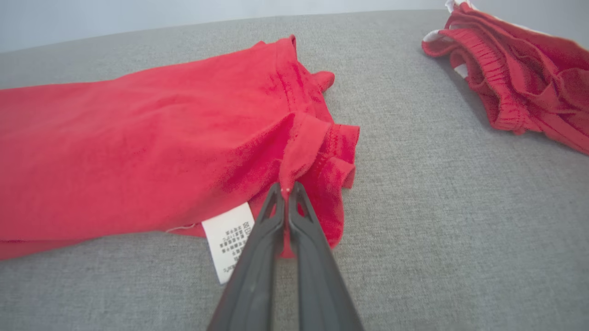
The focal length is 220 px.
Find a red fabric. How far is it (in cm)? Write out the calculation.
Pixel: (526, 65)
Opposite edges: (494, 127), (530, 30)
Size in pixels = sqrt((530 - 494)^2 + (127 - 30)^2) = 103 px
True size: about 6.7 cm
Depth = focal length * true size / size in pixels = 220 * 6.7 / 103 = 14.3 cm
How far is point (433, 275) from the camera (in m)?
0.120
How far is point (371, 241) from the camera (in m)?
0.128
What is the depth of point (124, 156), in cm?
11.7
